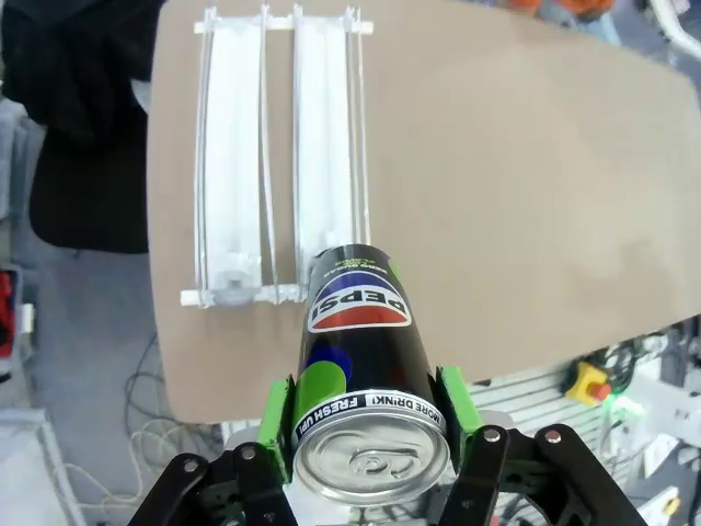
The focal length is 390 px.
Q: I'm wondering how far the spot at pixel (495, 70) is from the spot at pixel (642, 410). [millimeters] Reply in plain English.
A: It comes to 789 mm.
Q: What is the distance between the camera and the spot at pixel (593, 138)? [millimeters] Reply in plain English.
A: Close to 584 mm.
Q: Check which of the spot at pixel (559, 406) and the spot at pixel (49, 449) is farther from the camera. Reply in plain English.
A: That's the spot at pixel (49, 449).
